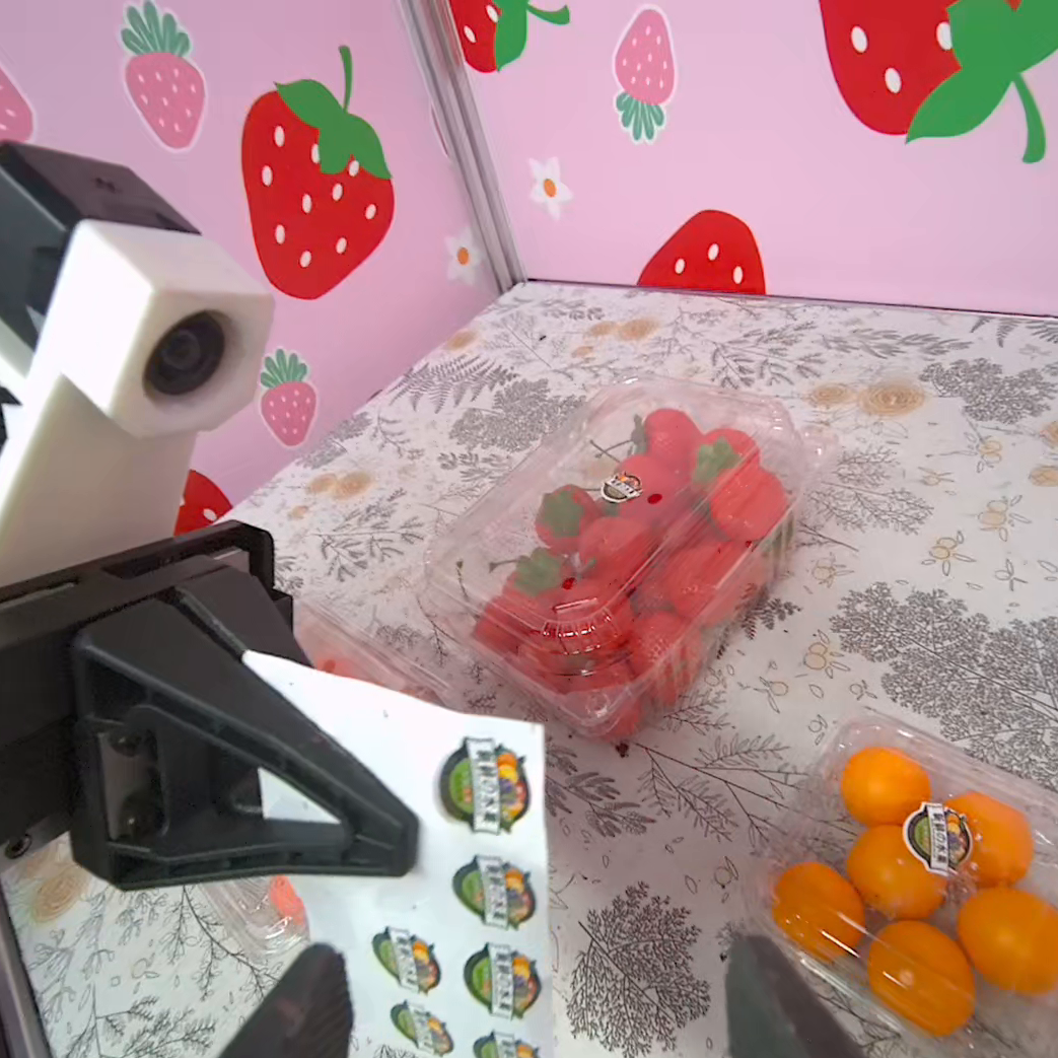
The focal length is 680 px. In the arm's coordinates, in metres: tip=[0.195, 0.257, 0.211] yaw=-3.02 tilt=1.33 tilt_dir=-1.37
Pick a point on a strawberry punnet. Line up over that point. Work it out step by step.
Strawberry punnet: at (633, 590)
Spot straight below the gripper: below the picture
Error right in the picture: about 0.010 m
Error up in the picture: about 0.222 m
Picture right, in the arm's axes = (cos(yaw), sin(yaw)) = (cos(-3.02), sin(-3.02)) = (-0.993, -0.121)
Picture up, in the arm's axes = (-sin(yaw), cos(yaw)) = (0.121, -0.993)
Move = error right * picture right + error up * picture up = 0.010 * (-0.993, -0.121) + 0.222 * (0.121, -0.993) = (0.017, -0.222) m
Goal = tip + move = (0.195, 0.257) + (0.017, -0.222) = (0.212, 0.035) m
Distance to move = sqrt(0.017^2 + (-0.222)^2) = 0.223 m
Already lined up (within 0.02 m)? 0.223 >= 0.02, so no
